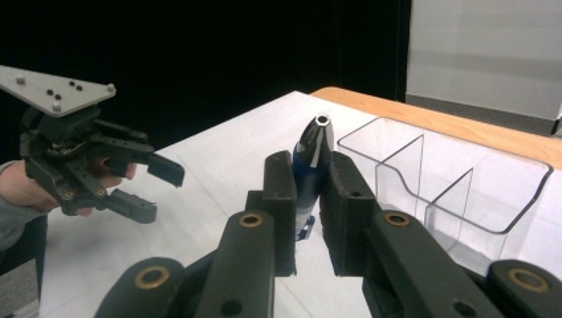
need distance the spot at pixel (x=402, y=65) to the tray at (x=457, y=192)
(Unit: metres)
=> It comes to 1.798 m.
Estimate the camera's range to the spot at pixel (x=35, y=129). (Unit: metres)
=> I'd estimate 0.239 m.
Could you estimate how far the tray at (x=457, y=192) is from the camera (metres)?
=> It's roughly 0.212 m from the lens.
